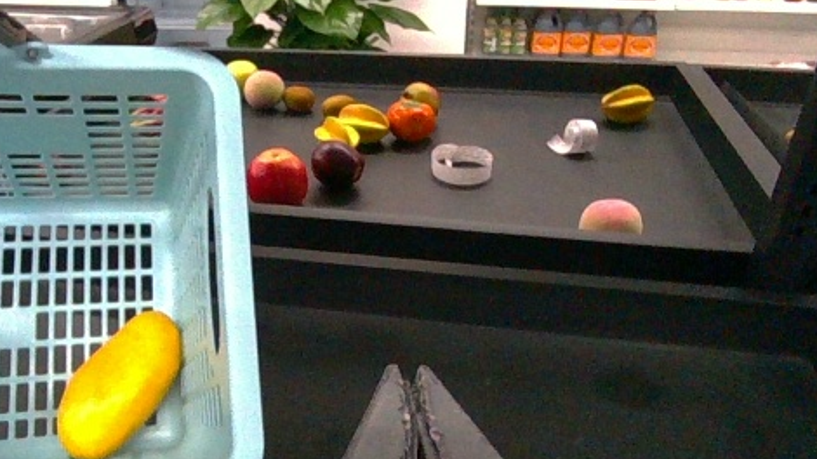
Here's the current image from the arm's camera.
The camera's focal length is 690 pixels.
After a quarter turn clockwise of the image, which of the red apple or the mango lies closer to the right edge?
The red apple
Panning a tight window horizontally from the red apple toward the mango: is that a pan to the right or left?
Left
The peach would end up on which side, left or right, if the picture were turned through 360°?
Right
If depth is the z coordinate along the optical axis, pointing away from the lens, is the depth of the mango higher than that of the peach?
No
If the image is rotated 180 degrees, which side of the mango does the peach end up on: right or left?
Left
